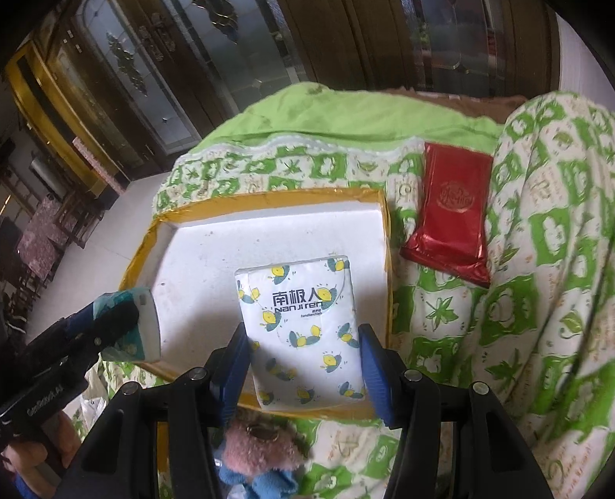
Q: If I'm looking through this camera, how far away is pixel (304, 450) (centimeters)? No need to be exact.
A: 13 centimeters
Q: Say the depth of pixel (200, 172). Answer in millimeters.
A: 347 millimeters
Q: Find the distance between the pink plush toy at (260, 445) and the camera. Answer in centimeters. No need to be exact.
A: 12 centimeters
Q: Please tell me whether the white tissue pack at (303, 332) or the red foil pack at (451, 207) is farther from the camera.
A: The red foil pack
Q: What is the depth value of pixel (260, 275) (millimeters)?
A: 107 millimeters
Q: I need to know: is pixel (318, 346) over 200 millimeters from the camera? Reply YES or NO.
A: NO
